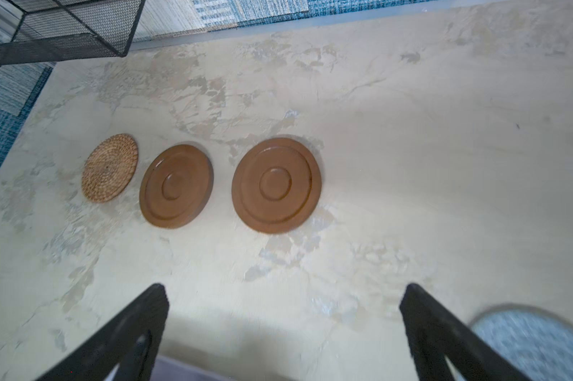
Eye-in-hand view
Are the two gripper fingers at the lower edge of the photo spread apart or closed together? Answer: The two gripper fingers are spread apart.
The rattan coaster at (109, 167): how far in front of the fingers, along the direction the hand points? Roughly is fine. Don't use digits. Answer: twenty-eight centimetres
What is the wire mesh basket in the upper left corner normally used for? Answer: It is normally used for holding and organising small items.
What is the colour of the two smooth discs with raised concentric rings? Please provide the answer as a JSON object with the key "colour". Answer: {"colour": "brown"}
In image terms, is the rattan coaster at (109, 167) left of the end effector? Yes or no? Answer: yes
